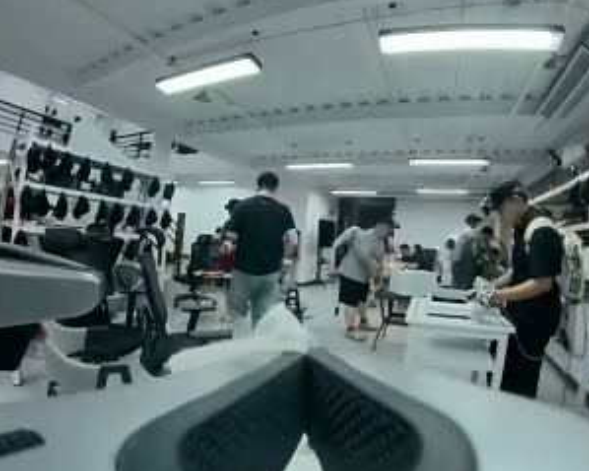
nearer to lens (the surface at [312, 178] / the surface at [509, 26]): the surface at [509, 26]
which nearer the surface at [101, 186] or the surface at [221, 123]: the surface at [101, 186]
depth reading for the surface at [219, 34]: 1.98 meters
